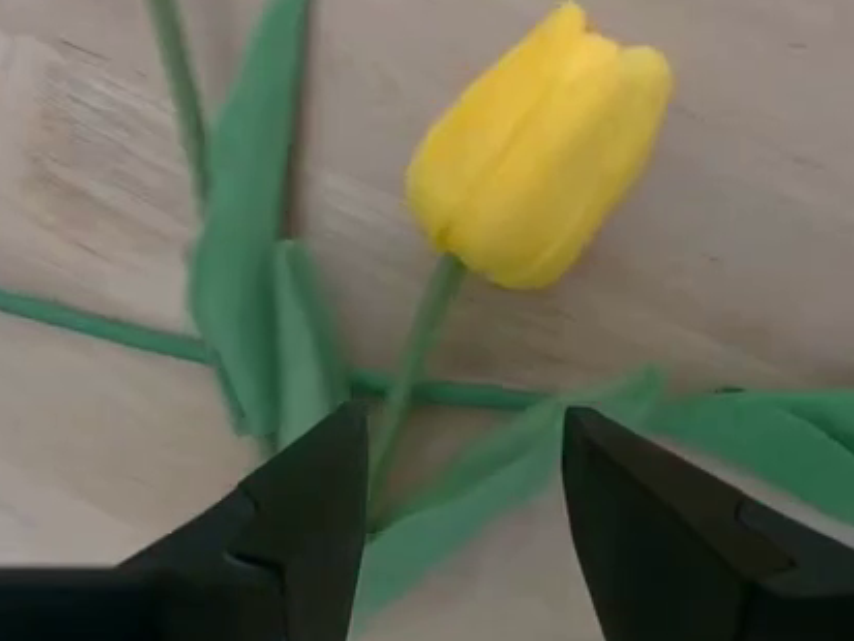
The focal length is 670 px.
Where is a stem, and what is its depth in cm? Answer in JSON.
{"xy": [447, 276], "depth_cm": 13.3}
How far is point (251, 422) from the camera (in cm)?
13.8
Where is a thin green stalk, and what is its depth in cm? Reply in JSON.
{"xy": [162, 1], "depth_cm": 13.6}
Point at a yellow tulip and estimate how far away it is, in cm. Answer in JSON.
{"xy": [530, 158], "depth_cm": 9.9}
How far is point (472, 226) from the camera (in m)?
0.105
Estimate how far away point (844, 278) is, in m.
0.123
